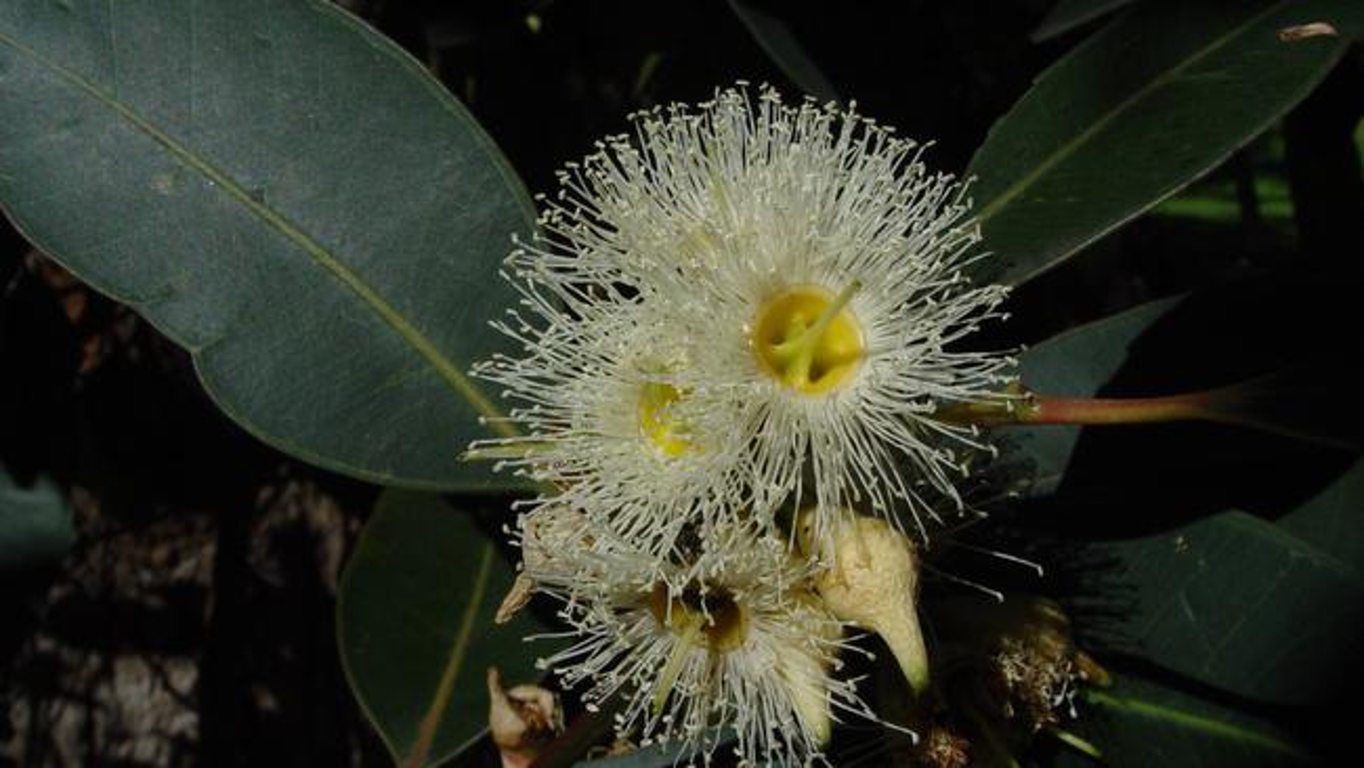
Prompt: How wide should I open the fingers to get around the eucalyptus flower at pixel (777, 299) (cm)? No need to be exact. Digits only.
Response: 4

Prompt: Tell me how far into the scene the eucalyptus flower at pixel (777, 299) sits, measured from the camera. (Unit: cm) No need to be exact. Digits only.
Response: 16

